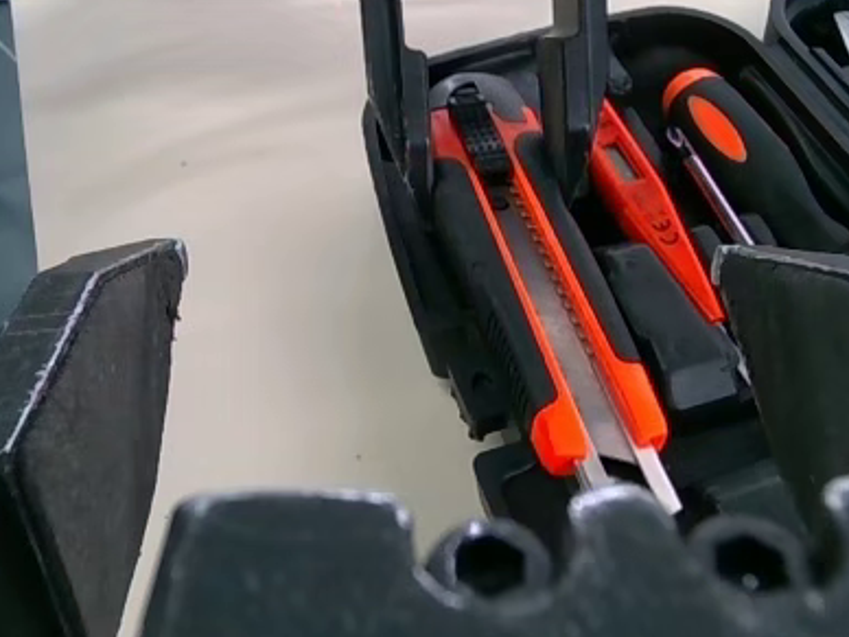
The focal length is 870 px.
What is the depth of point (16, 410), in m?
0.061
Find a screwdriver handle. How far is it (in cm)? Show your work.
Position in the image: (742, 149)
Edges: (728, 194), (787, 149)
Size in the image = sqrt((787 - 728)**2 + (194 - 149)**2) = 74 px
Physical size ~ 2.3 cm
Depth = focal length * physical size / size in the image = 870 * 2.3 / 74 = 27.0 cm
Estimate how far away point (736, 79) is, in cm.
29.5
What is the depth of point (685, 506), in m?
0.204
